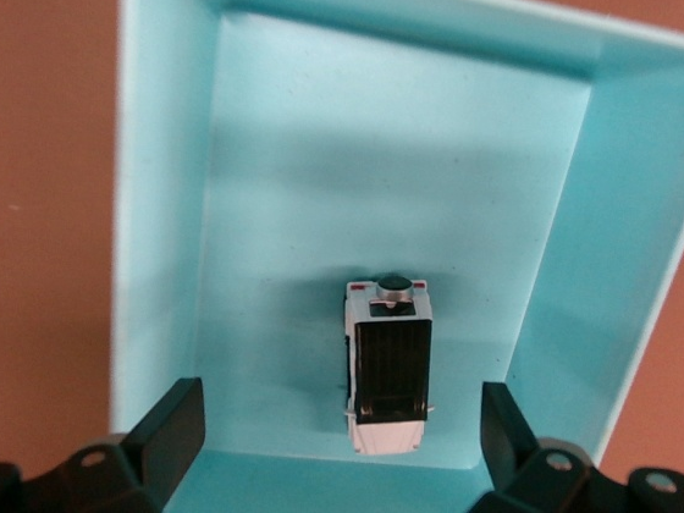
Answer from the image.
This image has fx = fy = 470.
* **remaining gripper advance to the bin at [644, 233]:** 68 millimetres
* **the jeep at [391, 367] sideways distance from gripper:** Right: 19 millimetres
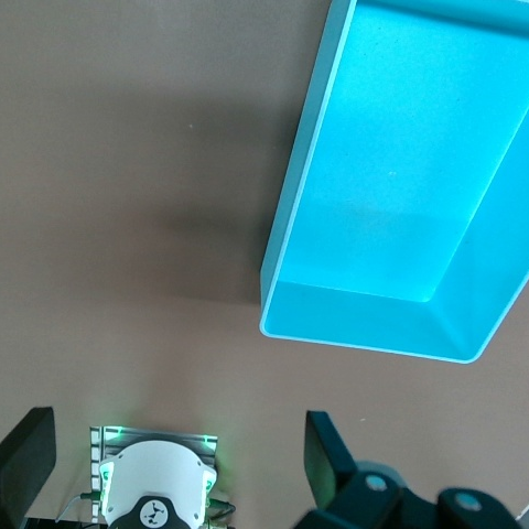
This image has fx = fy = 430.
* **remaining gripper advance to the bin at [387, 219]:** 327 millimetres
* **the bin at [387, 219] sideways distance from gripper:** Right: 212 millimetres
